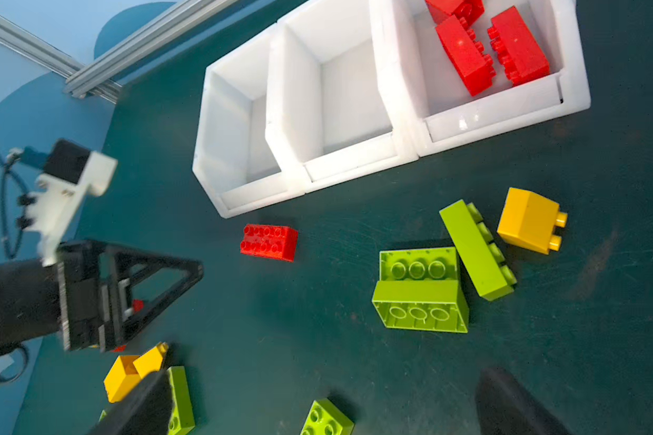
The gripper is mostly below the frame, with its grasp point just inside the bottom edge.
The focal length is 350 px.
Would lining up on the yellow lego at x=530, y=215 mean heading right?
yes
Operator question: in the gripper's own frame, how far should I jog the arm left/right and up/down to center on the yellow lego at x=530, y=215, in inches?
5.8 inches to the right, then 1.2 inches down
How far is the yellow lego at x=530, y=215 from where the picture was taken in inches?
9.5 inches
